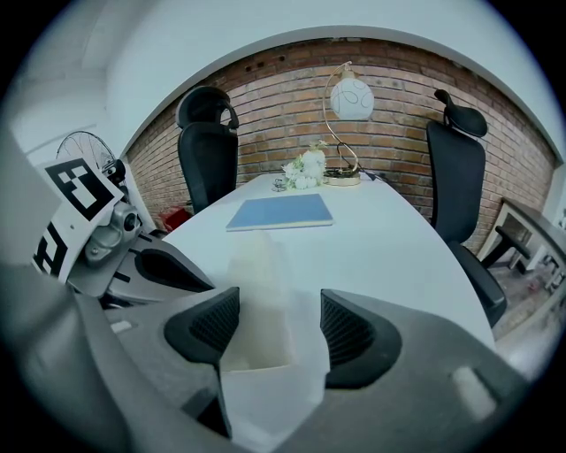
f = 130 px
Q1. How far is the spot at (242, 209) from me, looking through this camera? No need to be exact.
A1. ~34 centimetres

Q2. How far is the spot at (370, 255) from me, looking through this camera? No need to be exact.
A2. ~17 centimetres

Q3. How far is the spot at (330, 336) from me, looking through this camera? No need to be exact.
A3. ~7 centimetres

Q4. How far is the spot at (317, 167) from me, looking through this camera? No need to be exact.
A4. ~41 centimetres

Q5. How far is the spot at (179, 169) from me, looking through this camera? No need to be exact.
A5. ~100 centimetres

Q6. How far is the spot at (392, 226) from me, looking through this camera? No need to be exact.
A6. ~21 centimetres

